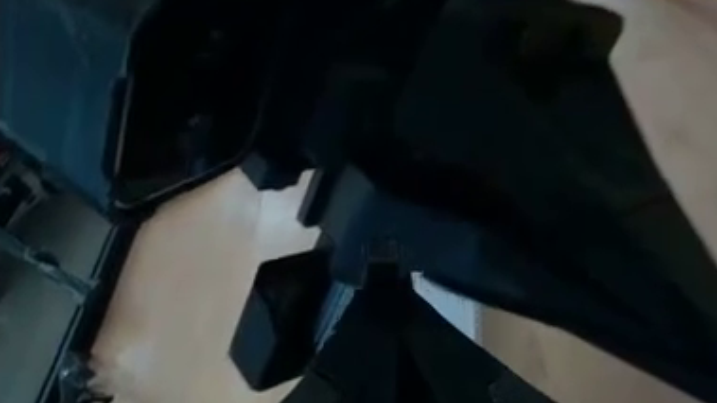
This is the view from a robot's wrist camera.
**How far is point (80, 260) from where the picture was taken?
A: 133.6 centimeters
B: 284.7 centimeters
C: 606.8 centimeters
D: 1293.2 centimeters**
B

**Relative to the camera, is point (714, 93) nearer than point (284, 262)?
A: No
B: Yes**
A

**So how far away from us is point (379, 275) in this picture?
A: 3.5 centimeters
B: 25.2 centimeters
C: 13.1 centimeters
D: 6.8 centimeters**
C

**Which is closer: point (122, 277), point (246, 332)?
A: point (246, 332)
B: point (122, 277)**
A

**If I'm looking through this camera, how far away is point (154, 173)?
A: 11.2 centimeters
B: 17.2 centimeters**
A

